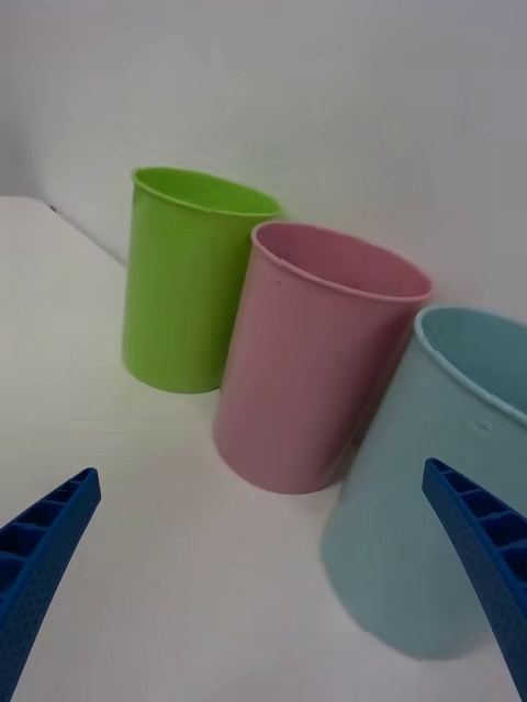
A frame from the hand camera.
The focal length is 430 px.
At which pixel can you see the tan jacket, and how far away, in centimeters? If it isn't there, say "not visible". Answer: not visible
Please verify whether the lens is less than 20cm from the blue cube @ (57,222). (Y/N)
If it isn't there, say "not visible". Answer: not visible
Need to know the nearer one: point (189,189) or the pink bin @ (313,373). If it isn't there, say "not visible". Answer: pink bin @ (313,373)
